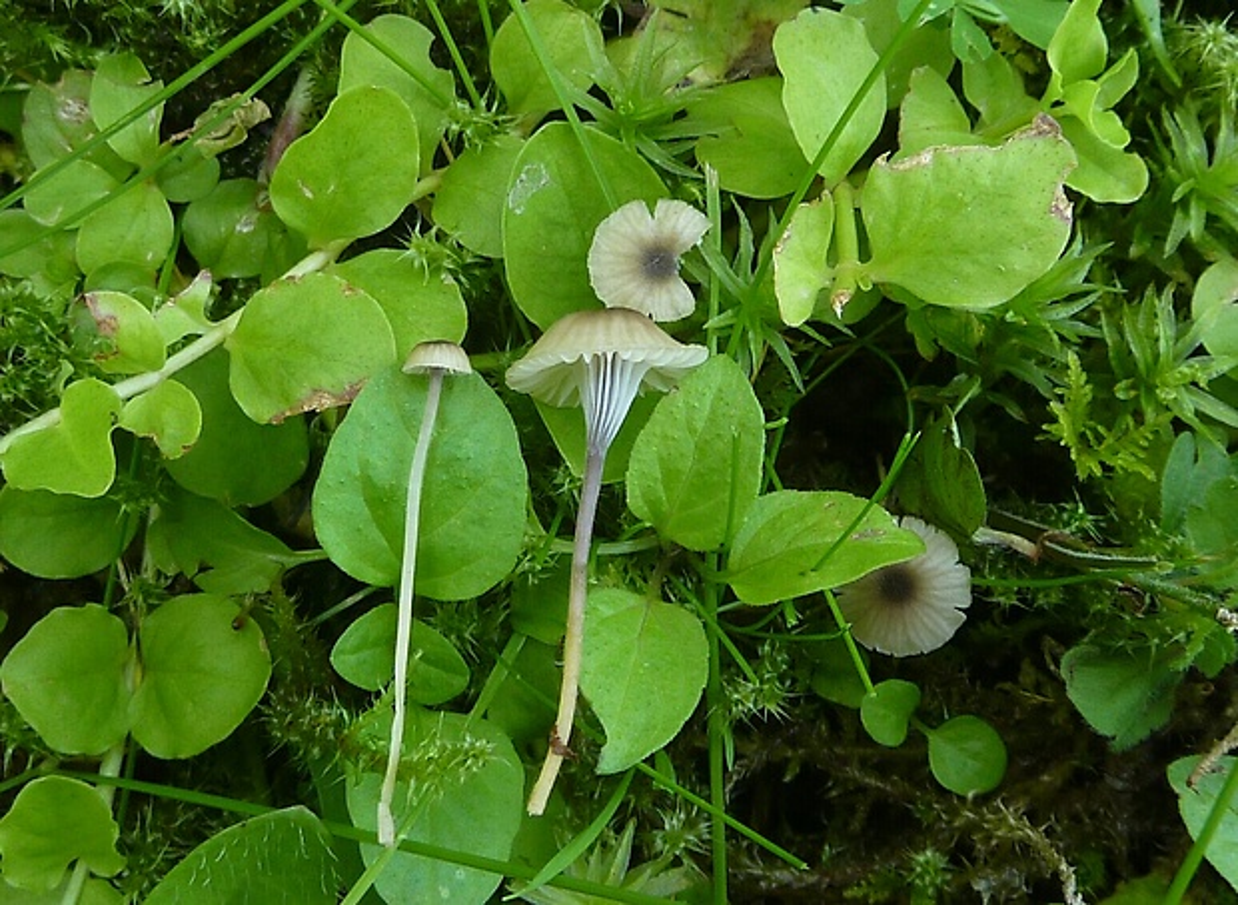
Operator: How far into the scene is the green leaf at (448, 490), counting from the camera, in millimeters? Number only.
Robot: 139
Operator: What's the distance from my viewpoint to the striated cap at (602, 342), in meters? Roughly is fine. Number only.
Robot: 0.13
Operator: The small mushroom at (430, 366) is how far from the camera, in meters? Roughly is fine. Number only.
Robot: 0.13
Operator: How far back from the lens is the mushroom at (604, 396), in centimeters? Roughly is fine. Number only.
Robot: 14
